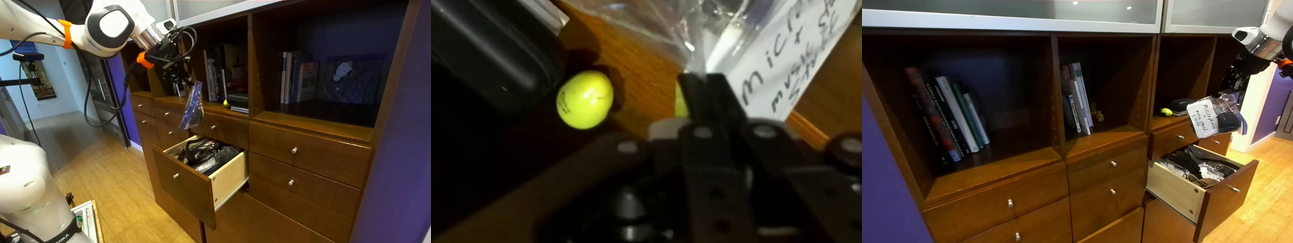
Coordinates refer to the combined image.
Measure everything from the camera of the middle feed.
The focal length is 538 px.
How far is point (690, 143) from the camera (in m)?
0.123
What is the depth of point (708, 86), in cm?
15.5
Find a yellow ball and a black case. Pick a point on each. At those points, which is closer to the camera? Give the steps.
Yellow ball: pixel (585, 98), depth ≈ 36.4 cm
Black case: pixel (474, 26), depth ≈ 31.6 cm
Compare the depths: 31.6 < 36.4
Closer to the camera: black case
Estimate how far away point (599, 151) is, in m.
0.118
